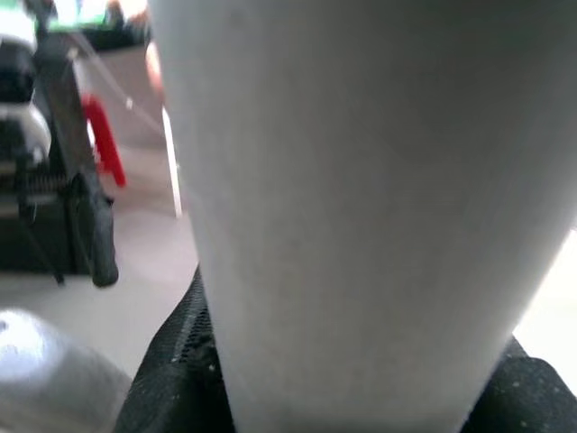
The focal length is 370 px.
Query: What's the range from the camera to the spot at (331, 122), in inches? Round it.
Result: 2 inches.
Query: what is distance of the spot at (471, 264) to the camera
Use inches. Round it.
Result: 2 inches.
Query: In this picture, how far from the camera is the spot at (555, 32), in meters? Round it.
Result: 0.04 meters.
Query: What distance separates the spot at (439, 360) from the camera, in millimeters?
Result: 61 millimeters.
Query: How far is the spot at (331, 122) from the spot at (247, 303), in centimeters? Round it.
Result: 3 centimeters.
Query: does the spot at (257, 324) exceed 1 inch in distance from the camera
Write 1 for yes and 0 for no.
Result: 1
